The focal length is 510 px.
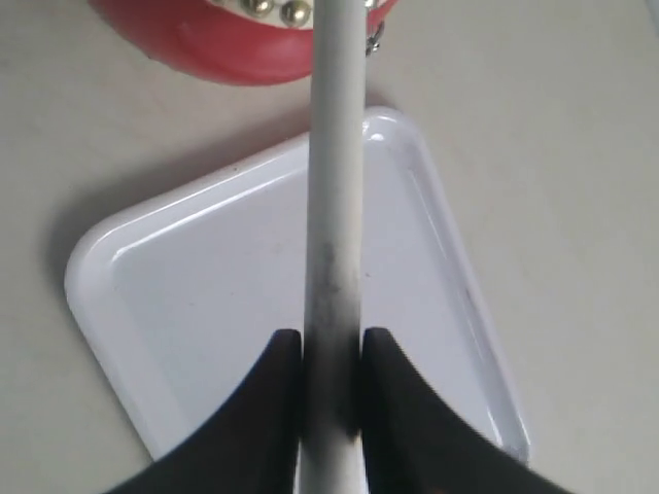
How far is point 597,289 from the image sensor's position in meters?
0.348

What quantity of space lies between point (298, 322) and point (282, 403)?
0.589 feet

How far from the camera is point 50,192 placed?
0.218 meters

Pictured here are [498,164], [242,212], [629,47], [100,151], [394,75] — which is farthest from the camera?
[629,47]

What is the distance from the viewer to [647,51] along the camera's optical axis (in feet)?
1.189

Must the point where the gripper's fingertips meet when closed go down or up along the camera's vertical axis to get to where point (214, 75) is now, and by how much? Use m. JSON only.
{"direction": "up", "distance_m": 0.094}

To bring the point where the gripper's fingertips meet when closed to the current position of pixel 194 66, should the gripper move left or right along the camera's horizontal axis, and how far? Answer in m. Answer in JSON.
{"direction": "left", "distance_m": 0.052}

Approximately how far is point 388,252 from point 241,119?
106mm

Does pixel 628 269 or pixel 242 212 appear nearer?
pixel 242 212

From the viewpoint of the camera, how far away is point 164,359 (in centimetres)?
23.6

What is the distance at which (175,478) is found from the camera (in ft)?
0.204

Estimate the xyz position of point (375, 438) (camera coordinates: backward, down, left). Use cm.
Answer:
(-9.2, 3.8, -0.9)

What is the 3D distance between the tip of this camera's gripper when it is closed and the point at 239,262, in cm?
13.7

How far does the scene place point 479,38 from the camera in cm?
30.4

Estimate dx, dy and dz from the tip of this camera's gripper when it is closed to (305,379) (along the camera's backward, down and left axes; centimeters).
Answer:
(1.5, -0.2, 0.6)

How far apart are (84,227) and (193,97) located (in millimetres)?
77

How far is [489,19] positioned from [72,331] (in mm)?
282

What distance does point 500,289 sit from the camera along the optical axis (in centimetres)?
31.4

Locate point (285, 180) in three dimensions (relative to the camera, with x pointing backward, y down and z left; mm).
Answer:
(-255, -24, 21)

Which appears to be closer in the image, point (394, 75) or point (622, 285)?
point (394, 75)

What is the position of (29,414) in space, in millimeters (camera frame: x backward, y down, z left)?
(-216, 79, 126)

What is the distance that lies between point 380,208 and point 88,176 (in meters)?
0.144

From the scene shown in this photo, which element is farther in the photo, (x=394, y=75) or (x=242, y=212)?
(x=394, y=75)

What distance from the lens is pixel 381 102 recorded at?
0.278 metres

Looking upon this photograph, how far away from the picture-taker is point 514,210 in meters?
0.317

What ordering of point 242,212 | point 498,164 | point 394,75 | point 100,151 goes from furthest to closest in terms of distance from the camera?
point 498,164, point 394,75, point 242,212, point 100,151

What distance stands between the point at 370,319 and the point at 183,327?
3.90 inches
